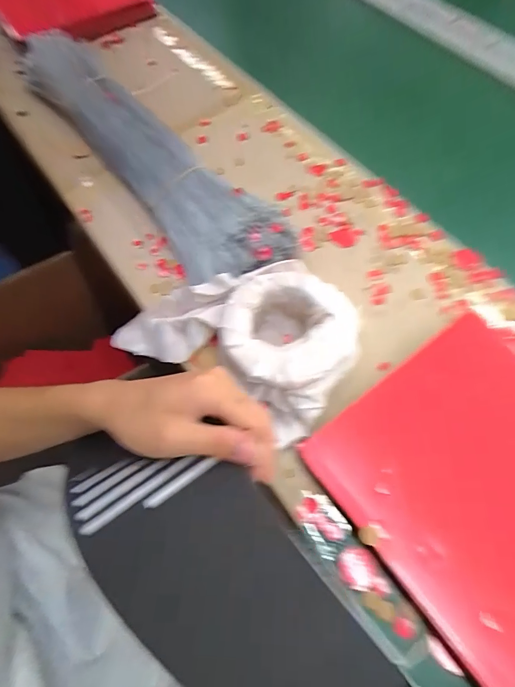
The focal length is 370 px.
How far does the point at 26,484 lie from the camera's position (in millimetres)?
446

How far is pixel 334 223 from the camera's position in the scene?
465 millimetres

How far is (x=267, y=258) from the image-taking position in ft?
1.316

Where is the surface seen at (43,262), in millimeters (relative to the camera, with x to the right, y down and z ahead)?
(-481, -182, 829)

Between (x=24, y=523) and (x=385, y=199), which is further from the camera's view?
(x=385, y=199)

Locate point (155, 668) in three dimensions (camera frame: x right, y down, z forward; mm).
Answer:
(-100, 319, 363)

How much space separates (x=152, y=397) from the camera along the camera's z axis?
0.782 feet

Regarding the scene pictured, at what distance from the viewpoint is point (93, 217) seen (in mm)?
478

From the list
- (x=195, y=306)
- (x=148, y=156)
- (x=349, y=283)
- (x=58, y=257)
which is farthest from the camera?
(x=58, y=257)

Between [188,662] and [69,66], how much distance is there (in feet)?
2.473

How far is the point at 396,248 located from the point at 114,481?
0.380 meters

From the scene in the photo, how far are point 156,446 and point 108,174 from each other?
0.424 metres

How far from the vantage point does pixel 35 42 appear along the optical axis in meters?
0.585

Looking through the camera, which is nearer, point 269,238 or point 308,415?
point 308,415

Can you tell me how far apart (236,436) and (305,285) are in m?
0.179

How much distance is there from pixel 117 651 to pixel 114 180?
0.540 metres

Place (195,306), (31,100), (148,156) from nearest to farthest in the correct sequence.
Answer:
(195,306) → (148,156) → (31,100)

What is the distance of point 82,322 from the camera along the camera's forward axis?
88.8cm

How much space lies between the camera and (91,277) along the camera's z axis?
869 millimetres

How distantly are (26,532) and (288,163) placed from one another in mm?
541

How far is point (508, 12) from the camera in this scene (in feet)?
2.906

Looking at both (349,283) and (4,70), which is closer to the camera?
(349,283)

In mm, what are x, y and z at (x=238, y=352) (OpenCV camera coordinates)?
(-17, 8, 324)
